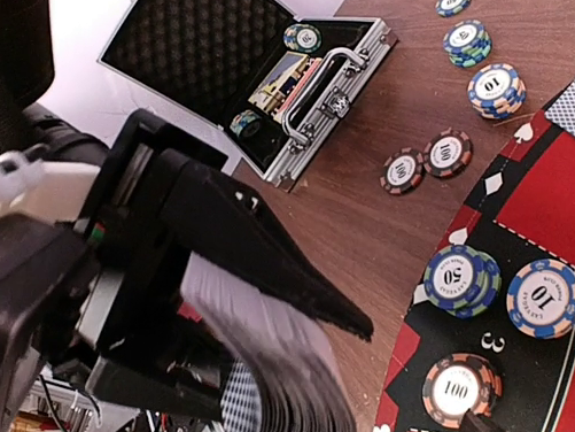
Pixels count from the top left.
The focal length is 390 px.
Question: At what distance from the camera does point (570, 405) appear? Use a full sentence.
Answer: The camera sees point (570, 405) at a depth of 13.6 cm.

Question: how far away is point (80, 213) from the camera in this shot
Use a full sentence.
Answer: Along the camera's viewing axis, point (80, 213) is 11.4 cm out.

Question: Camera distance of the open metal case at (263, 76)? Use a full sentence.
Answer: By my estimate, the open metal case at (263, 76) is 52.2 cm from the camera.

Question: Give the depth of point (93, 230) relative to the camera. Use a full sentence.
Answer: The image puts point (93, 230) at a depth of 11.4 cm.

